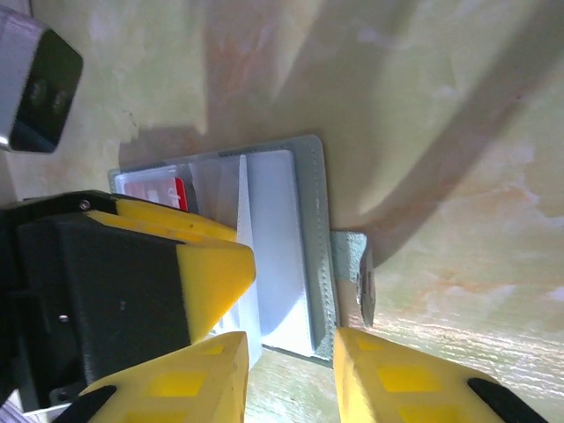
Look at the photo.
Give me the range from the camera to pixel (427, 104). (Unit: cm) about 11.9 cm
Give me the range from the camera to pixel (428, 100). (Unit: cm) about 11.8 cm
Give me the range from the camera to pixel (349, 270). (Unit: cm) about 14.7 cm
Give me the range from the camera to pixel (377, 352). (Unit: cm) about 7.5 cm
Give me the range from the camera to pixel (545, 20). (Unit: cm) about 9.8 cm
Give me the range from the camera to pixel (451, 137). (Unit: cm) about 11.6 cm
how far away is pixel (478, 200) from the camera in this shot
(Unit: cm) about 11.5 cm
